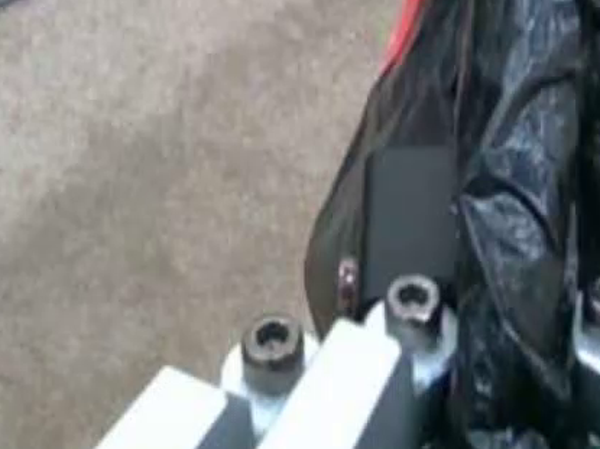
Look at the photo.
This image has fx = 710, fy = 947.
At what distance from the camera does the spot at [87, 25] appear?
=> Maybe 60.2 cm.
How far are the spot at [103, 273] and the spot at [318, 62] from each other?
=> The distance is about 25.6 cm.
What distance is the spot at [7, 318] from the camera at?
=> Roughly 47.0 cm from the viewpoint.
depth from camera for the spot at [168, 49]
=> It's roughly 61.5 cm from the lens.
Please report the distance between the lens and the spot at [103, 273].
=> I'd estimate 50.1 cm.
